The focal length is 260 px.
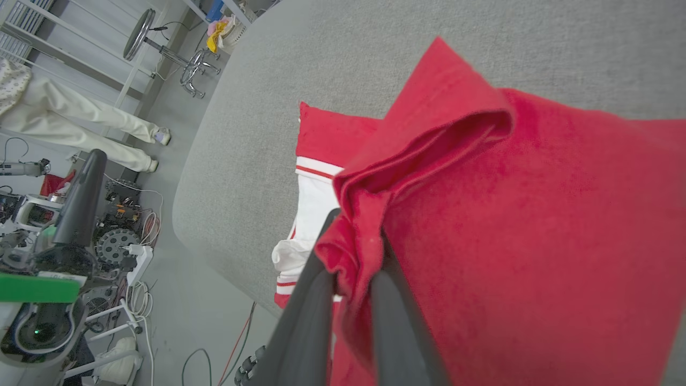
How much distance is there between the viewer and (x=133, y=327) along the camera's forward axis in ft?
5.21

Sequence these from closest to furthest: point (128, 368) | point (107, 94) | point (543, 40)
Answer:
point (543, 40), point (128, 368), point (107, 94)

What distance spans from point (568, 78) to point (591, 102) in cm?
2.1

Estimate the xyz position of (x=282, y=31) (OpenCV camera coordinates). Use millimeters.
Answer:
(-97, -262, 424)

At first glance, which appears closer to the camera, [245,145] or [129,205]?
[245,145]

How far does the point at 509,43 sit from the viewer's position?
0.18 m

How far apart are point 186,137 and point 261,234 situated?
1.95 metres

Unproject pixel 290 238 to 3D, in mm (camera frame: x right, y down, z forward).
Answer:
(-53, 48, 270)

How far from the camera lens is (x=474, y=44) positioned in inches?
7.83

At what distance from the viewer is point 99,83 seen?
260.1 cm

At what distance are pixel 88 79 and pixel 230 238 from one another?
3479 mm

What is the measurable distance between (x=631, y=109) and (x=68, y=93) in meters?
2.67

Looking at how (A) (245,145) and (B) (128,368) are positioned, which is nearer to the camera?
(A) (245,145)

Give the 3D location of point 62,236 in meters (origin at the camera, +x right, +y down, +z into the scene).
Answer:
(-0.229, 0.037, 0.205)

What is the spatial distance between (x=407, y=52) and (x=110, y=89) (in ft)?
11.88

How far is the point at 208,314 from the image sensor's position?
1.21 metres

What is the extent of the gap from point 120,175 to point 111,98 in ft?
3.75

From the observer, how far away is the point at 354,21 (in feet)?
1.00

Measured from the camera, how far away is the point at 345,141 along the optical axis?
0.22 metres

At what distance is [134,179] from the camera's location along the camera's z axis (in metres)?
2.26

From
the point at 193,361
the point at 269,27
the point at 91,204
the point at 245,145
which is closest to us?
the point at 91,204

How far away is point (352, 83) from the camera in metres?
0.27

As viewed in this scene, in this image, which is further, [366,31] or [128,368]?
[128,368]
